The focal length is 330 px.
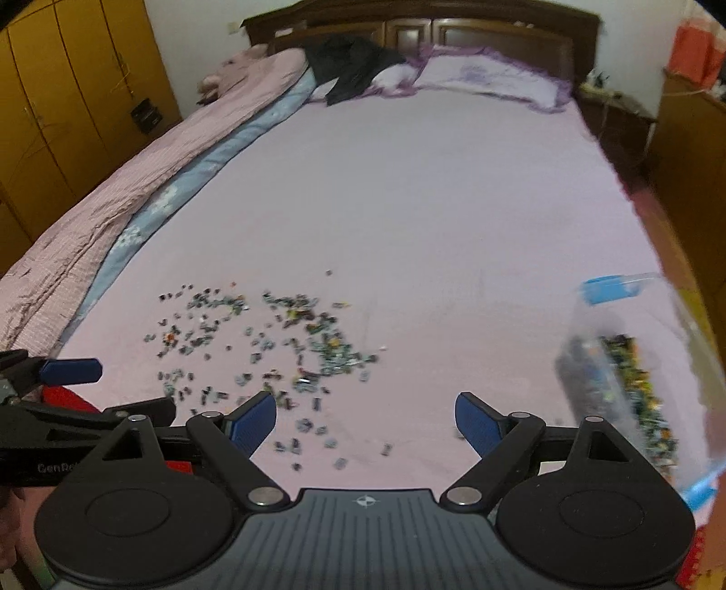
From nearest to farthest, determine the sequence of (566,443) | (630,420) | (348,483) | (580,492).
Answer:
(580,492)
(566,443)
(630,420)
(348,483)

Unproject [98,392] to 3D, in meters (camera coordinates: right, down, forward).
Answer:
(-0.528, 0.149, 0.500)

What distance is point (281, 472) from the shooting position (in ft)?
1.290

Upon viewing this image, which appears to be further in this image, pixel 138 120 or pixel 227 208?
pixel 138 120

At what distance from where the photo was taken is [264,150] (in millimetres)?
1061

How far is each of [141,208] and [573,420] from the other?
3.745 ft

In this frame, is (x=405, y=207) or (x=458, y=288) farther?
(x=405, y=207)

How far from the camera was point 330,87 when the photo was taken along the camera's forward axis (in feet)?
4.409

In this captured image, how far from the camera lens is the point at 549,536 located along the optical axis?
42mm

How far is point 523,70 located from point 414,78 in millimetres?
573

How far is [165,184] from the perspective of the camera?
2.856 feet

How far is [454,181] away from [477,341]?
463 mm

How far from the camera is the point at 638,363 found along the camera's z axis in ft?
1.321

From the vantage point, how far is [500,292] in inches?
20.95

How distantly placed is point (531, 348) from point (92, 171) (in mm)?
2689

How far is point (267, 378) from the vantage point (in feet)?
1.579

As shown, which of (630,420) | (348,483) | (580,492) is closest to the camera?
(580,492)

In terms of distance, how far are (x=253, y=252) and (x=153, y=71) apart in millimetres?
2545

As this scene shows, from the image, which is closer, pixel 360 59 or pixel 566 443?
pixel 566 443

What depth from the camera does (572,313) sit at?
19.27 inches

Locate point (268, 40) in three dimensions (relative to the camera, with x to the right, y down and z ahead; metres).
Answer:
(-0.628, -1.782, 1.569)

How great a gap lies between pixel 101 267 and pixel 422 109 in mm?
1224

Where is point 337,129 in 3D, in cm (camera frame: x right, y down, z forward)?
(-10.2, -67.6, 108.3)
